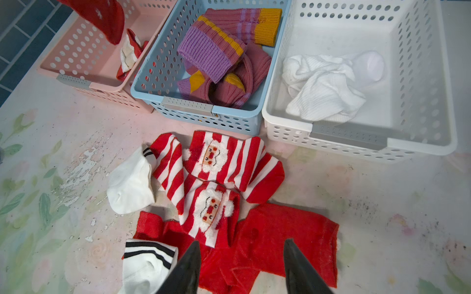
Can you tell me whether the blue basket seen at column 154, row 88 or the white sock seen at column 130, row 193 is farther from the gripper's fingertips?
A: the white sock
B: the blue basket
B
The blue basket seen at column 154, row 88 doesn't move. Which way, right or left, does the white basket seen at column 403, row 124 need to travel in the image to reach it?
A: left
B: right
A
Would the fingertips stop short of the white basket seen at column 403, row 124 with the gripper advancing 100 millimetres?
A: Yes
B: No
A
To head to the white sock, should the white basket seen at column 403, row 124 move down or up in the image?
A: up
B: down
B
